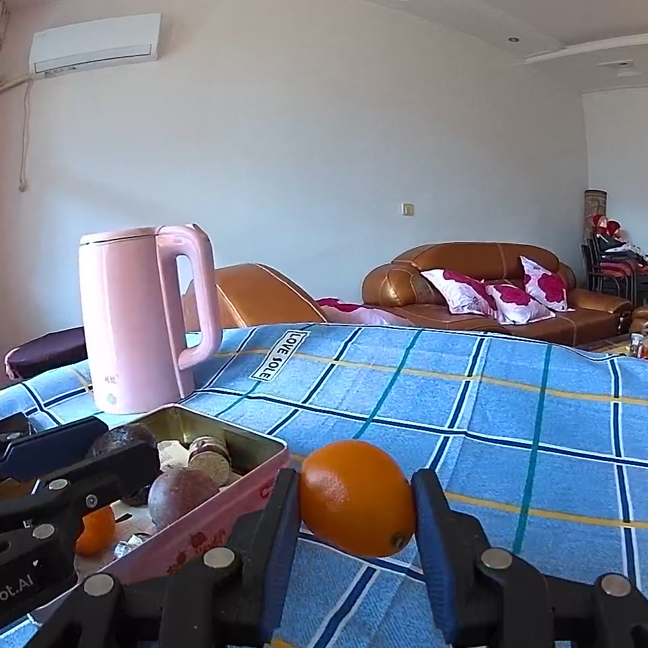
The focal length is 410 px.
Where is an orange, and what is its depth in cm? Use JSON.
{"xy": [356, 505], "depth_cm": 10.7}
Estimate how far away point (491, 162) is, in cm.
298.2
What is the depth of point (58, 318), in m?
1.86
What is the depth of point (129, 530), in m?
0.24
